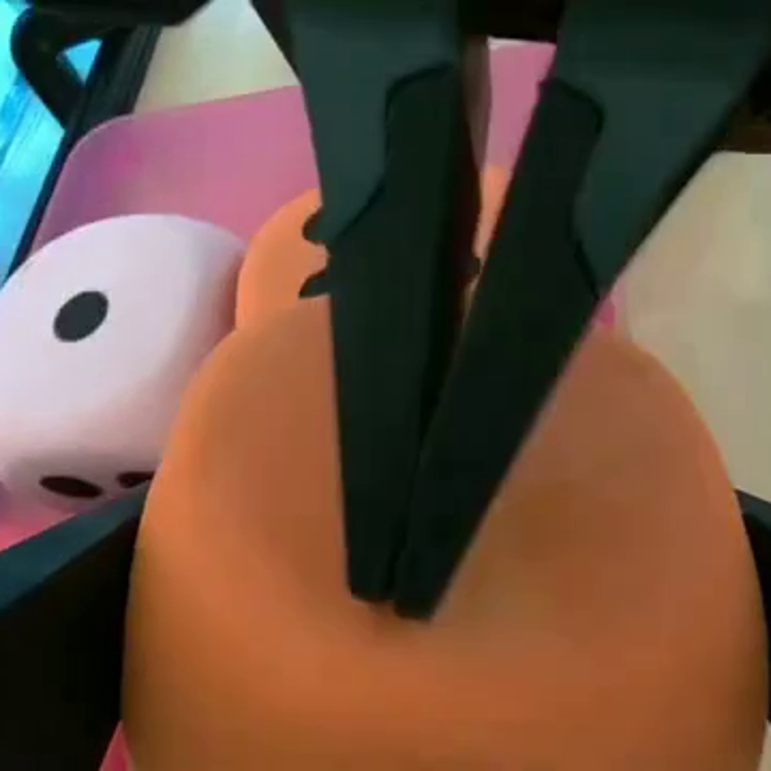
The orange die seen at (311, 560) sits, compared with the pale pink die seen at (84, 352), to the right in the photo.
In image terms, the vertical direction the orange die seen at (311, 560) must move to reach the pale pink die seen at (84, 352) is up.
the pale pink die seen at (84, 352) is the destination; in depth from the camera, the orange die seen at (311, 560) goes farther
